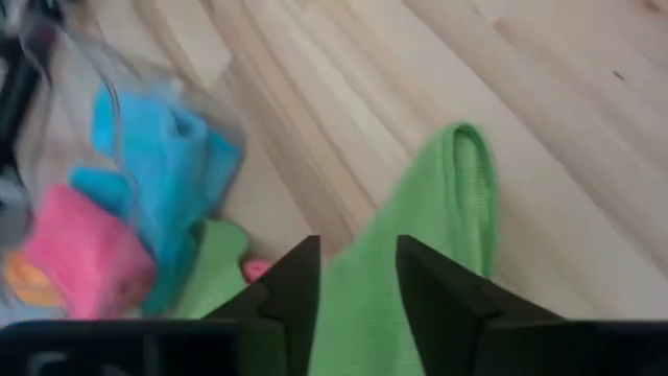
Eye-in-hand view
From the lens, the surface at 275,120 is about 262 millimeters away.
Of the surface at 454,272 and the surface at 408,359, the one in front from the camera's view is the surface at 454,272.
The surface at 305,155 appears at a camera distance of 247 millimeters.
Straight-line distance, the surface at 275,120 to the surface at 187,171: 75 millimeters.
From the viewpoint of this photo, the surface at 206,209 is 281 millimeters away.
The distance from the camera to the surface at 187,171 comes out to 246 millimeters.
Looking through the camera, the surface at 381,314 is about 194 millimeters away.
